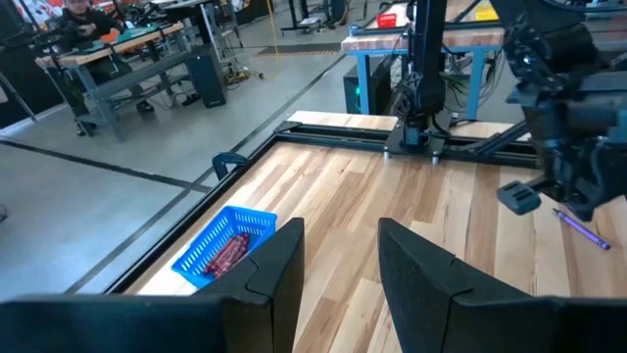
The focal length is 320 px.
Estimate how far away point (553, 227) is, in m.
0.496
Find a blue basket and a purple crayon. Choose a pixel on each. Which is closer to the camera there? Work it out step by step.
Blue basket: at (236, 221), depth ≈ 58.5 cm
Purple crayon: at (591, 235), depth ≈ 46.7 cm
Depths: 46.7 < 58.5
Closer to the camera: purple crayon
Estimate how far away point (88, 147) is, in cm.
327.6
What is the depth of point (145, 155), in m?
2.927
